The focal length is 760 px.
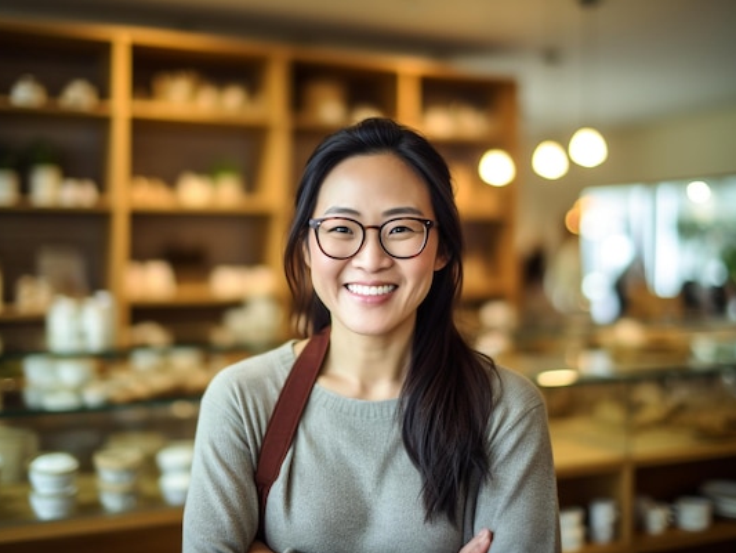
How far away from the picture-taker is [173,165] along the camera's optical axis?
200 inches

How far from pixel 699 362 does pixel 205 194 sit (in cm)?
309

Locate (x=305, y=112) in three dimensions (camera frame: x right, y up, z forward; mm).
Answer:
(-428, 1127, 5238)

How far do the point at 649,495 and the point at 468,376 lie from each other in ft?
5.86

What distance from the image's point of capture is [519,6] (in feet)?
15.9

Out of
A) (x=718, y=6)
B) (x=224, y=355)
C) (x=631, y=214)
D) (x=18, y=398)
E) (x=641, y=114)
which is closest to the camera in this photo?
(x=18, y=398)

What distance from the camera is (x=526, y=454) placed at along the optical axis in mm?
1382

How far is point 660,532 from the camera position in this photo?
2638 mm

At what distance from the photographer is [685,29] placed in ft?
17.2

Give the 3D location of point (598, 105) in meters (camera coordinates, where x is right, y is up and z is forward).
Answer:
(2.43, 1.80, 8.05)

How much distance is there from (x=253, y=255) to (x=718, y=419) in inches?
131

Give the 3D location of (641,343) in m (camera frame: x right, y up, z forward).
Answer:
(1.21, -0.30, 3.38)

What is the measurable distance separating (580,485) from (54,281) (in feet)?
11.2

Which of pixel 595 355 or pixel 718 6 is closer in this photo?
pixel 595 355

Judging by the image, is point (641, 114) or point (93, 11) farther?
point (641, 114)

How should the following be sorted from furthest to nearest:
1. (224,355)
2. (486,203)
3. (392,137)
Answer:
(486,203) → (224,355) → (392,137)

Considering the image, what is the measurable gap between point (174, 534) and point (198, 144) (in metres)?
3.42

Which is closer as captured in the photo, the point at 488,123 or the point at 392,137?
the point at 392,137

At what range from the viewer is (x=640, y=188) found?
34.1 ft

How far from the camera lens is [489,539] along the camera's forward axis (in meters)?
1.35

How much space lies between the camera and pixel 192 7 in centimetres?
486

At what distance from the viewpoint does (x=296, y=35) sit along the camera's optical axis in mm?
5504

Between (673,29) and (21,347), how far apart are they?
180 inches
